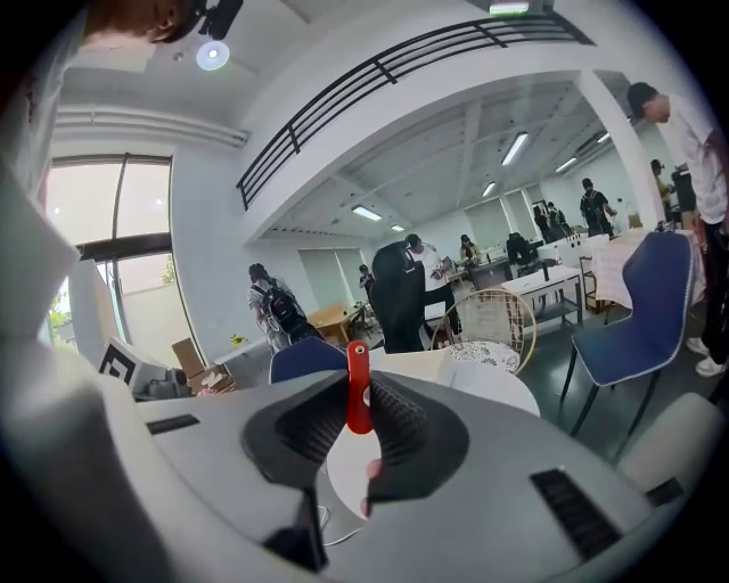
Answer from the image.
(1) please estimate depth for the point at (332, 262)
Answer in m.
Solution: 4.937 m
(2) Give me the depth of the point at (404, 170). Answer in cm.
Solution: 269.3 cm
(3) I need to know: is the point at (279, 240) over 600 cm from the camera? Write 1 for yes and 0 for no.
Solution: 0
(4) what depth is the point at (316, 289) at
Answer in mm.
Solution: 4111 mm
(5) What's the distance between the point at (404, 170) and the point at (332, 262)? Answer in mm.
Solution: 3109 mm
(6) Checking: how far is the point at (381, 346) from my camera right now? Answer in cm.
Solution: 133.8 cm
